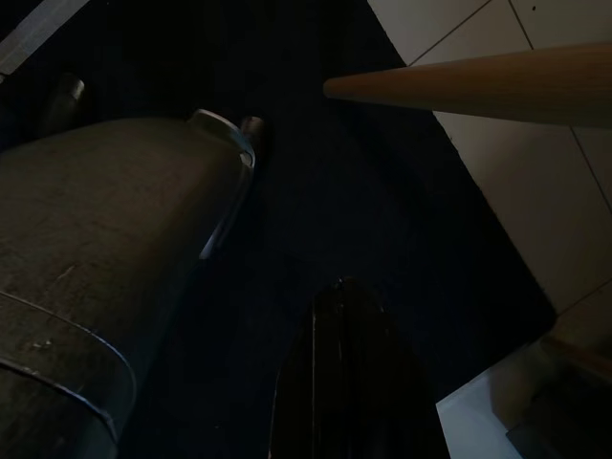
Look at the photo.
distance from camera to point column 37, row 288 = 8.7cm
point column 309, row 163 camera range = 64.0cm
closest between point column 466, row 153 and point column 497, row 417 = point column 466, row 153
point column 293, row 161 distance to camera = 63.7cm
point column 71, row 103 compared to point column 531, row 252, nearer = point column 71, row 103
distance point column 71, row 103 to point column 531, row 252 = 81.0cm
